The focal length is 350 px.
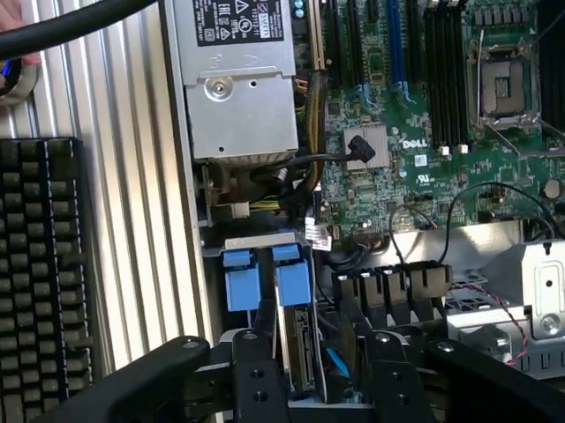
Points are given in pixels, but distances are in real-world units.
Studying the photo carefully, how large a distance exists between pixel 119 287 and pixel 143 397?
0.329 metres

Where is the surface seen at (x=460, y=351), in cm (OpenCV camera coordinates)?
(5.2, 4.0, 10.1)

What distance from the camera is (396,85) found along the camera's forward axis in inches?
13.78

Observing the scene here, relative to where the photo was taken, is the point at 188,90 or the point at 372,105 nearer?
the point at 188,90

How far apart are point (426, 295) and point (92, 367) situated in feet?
1.117

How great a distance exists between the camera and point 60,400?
1.127 ft

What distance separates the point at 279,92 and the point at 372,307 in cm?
19.5

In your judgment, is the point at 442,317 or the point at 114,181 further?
the point at 114,181

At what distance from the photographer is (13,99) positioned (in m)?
0.347

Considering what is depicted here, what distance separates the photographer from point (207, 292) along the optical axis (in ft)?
0.694

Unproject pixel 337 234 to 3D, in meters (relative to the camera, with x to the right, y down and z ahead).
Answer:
(0.058, 0.021, 0.365)

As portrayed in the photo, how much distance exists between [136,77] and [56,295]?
235 mm

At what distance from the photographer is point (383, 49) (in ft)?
1.169

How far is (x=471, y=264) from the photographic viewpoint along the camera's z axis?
15.61 inches

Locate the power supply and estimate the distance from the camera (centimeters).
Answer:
(237,98), 20.4 centimeters

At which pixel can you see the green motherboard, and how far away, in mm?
[416, 168], 370 mm

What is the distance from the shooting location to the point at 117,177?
0.366 meters

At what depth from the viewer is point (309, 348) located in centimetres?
23.7
